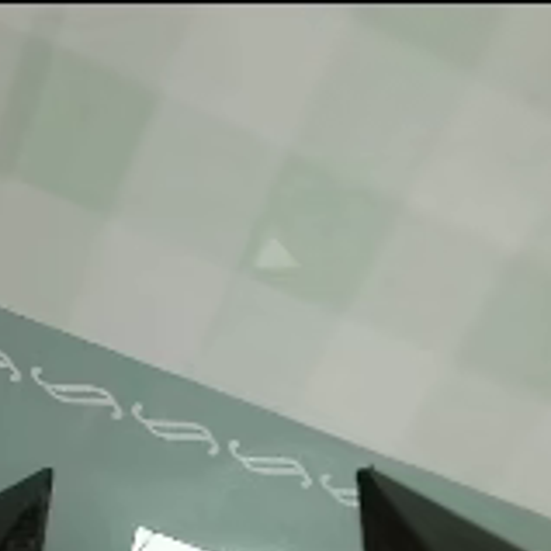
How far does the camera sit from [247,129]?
23.7cm

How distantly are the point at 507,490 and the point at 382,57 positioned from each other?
15.7cm

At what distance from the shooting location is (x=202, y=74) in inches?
9.07

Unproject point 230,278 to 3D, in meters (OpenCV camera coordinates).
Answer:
(-0.014, 0.001, 0.251)

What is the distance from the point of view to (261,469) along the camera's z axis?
0.903 feet

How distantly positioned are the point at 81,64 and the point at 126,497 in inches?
5.77

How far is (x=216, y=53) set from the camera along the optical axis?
0.229m

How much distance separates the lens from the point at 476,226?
0.254 metres

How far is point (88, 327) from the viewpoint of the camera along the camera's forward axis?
0.826 ft

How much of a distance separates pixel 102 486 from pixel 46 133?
12.3cm

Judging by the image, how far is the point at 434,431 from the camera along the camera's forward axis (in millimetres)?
276

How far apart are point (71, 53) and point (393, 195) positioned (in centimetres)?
10.3

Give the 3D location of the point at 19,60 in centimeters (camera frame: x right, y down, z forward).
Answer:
(-7.2, -6.0, 22.3)

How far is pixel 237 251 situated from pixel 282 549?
0.380 ft

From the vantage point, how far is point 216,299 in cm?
25.3

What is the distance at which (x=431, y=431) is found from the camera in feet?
0.906

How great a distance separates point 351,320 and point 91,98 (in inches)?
4.17

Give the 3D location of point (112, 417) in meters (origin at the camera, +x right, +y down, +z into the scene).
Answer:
(-0.055, 0.048, 0.263)
